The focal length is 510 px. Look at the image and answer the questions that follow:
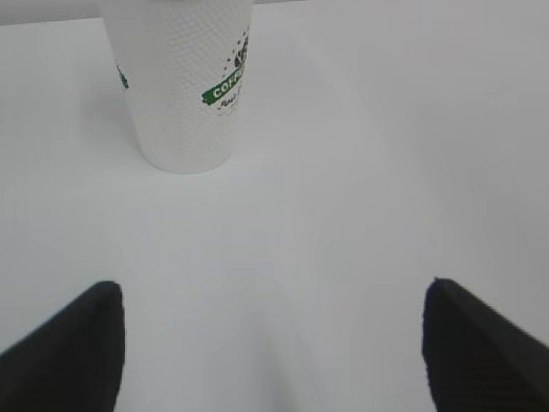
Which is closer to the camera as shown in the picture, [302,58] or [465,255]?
[465,255]

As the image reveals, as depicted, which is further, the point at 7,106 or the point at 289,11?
the point at 289,11

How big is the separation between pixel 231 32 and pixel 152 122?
68 millimetres

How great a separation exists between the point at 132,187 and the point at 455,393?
0.754 ft

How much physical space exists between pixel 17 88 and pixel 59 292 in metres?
0.177

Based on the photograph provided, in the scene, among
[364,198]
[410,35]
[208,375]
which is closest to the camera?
[208,375]

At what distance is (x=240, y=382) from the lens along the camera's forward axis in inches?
8.67

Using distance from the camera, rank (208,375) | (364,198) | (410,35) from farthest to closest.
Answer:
1. (410,35)
2. (364,198)
3. (208,375)

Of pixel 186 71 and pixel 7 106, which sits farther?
pixel 7 106

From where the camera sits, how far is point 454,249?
11.01 inches

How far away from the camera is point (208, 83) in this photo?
0.834 ft

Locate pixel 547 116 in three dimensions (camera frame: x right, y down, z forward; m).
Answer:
(0.194, -0.064, 0.372)

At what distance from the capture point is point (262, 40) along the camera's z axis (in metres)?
0.419

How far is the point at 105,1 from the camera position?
22.4cm

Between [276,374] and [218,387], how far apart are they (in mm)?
25

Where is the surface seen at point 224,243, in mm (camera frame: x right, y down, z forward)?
(-26, 19, 271)

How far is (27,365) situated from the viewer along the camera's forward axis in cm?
8.0

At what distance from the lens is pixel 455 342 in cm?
10.1

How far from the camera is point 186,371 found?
0.727ft

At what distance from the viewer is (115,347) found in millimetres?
109

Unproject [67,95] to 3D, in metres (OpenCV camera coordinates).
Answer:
(-0.141, -0.076, 0.349)

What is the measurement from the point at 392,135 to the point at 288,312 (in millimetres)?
157

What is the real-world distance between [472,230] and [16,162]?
10.38 inches
